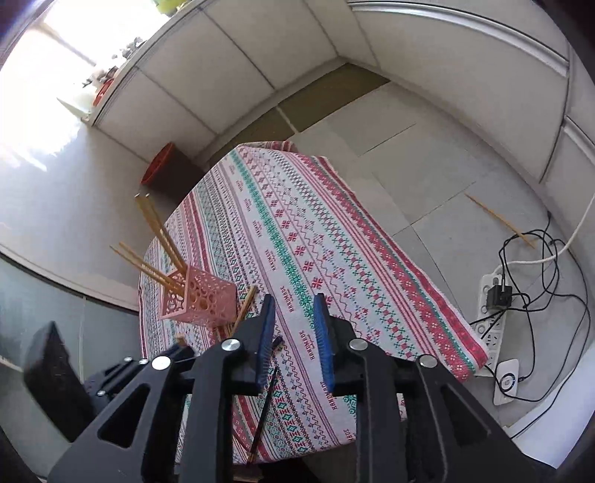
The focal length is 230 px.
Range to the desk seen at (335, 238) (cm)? Maybe 30.6 centimeters.
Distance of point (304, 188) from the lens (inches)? Maybe 14.7 inches.
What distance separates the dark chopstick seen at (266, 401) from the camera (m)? The camera is 0.261 meters from the dark chopstick seen at (266, 401).
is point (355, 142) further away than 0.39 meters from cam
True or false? True.
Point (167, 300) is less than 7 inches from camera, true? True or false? False.
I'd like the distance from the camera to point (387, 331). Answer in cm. It's 22.4 centimeters away.
